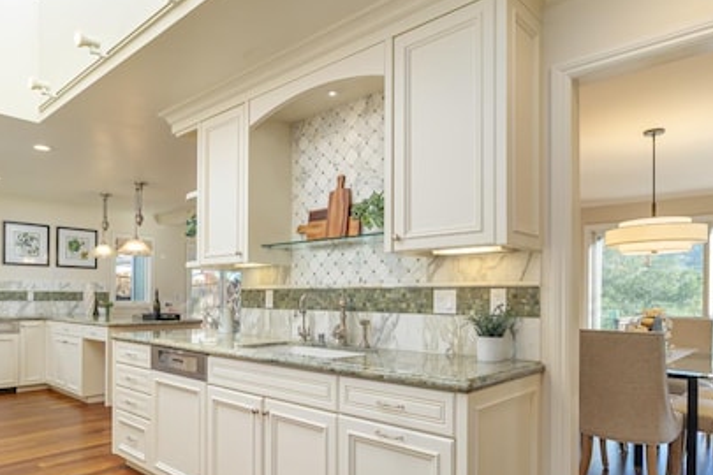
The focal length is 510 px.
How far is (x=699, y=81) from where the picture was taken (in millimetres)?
3261

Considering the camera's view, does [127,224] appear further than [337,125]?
Yes

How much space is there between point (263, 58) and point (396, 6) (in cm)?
80

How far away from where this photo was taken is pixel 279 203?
10.1ft

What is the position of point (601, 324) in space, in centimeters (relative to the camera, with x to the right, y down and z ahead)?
(329, 122, 726)

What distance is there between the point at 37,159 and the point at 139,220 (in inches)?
50.3

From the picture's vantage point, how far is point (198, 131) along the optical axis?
3.29 m

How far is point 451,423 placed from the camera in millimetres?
1644

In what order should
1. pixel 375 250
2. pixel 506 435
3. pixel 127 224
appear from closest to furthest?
pixel 506 435 < pixel 375 250 < pixel 127 224

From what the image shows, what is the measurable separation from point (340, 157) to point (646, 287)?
5.47m

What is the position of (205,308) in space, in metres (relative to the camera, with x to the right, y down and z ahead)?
(-1.30, 0.61, 4.16)

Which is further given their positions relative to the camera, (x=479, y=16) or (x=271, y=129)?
(x=271, y=129)

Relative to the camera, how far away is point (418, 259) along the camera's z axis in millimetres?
2561

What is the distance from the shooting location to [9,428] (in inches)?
153

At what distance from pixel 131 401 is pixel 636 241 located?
3.86 m

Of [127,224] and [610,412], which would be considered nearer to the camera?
[610,412]

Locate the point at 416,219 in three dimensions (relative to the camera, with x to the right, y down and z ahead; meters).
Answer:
(0.24, -0.07, 2.16)

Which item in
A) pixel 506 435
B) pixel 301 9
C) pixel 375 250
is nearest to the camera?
pixel 506 435

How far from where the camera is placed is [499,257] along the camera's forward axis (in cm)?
229

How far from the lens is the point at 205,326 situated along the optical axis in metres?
4.09

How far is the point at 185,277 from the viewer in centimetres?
750

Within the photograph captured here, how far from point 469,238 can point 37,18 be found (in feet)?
11.8

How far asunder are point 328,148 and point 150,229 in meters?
5.04
